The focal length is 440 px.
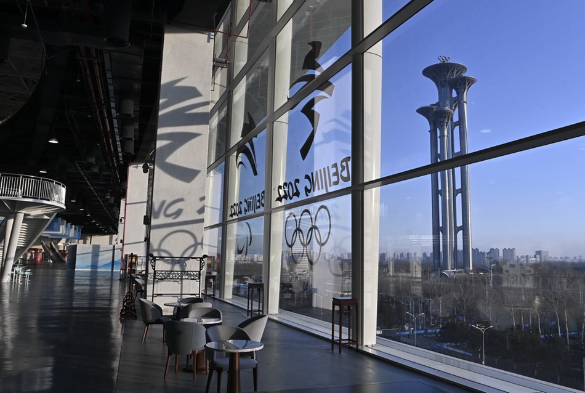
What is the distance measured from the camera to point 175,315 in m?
8.43

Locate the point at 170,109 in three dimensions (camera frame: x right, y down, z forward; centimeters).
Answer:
(-289, -206, 1050)

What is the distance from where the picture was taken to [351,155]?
696cm

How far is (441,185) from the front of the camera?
543 cm

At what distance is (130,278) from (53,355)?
758cm

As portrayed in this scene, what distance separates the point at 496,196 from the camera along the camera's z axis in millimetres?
4656

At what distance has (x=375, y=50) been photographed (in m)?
6.68

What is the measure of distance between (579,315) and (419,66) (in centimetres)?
354

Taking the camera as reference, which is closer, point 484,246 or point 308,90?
point 484,246

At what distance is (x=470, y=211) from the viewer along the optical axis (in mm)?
4934

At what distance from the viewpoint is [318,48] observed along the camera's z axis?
856 cm

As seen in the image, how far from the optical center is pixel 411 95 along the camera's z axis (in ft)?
19.7

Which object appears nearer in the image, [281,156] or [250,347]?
[250,347]

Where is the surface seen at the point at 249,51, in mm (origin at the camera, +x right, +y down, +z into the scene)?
(-1202, -4015, 12297)

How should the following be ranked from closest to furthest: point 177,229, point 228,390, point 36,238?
point 228,390, point 177,229, point 36,238

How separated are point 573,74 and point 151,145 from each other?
2075 centimetres

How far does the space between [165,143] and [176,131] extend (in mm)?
375

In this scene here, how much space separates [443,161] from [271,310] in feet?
20.0

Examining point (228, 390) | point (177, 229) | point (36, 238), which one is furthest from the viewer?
point (36, 238)

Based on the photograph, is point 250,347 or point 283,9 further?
point 283,9

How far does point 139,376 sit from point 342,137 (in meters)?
4.69

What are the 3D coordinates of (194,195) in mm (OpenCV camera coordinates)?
(-2314, -22, 10531)

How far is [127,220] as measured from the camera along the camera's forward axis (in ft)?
81.0
